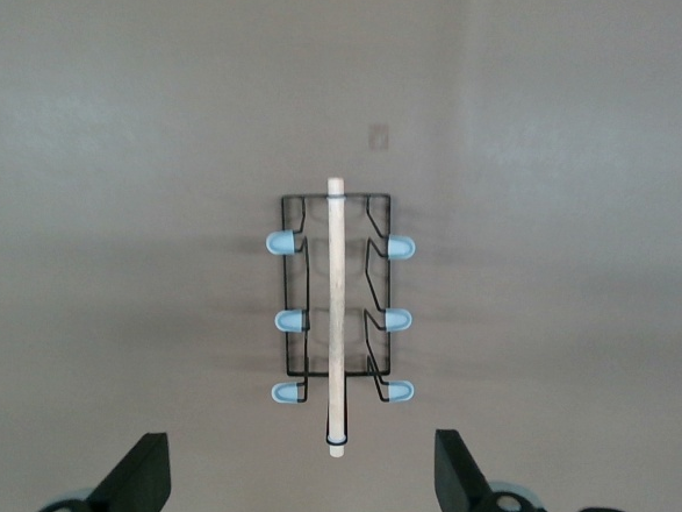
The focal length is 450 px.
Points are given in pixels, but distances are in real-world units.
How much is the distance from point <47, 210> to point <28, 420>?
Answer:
~28.7 cm
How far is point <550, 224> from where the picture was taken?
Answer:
~55.5 cm
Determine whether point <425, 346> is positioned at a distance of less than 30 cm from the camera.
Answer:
no
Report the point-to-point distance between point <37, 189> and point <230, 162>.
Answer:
~24.3 cm
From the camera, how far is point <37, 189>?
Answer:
~54.7 cm
